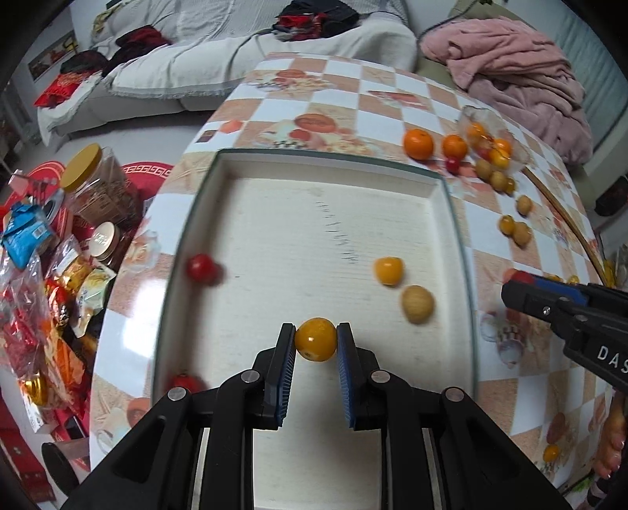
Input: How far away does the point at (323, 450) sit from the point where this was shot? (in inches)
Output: Maybe 5 inches.
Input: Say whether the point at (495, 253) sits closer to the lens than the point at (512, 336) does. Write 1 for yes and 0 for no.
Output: 0
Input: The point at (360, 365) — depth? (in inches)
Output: About 3 inches.
